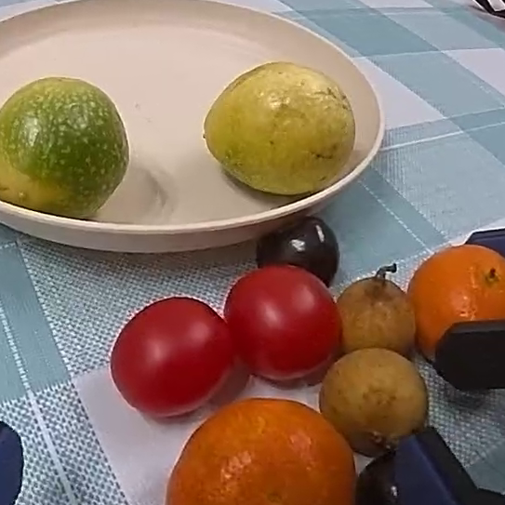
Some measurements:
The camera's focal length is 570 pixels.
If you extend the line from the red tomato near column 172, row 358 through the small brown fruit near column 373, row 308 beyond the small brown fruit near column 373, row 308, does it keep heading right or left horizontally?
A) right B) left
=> A)
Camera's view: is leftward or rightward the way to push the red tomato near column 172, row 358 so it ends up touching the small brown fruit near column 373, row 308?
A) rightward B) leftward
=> A)
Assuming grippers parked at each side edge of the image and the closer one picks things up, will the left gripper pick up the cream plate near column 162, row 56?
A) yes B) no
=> A)
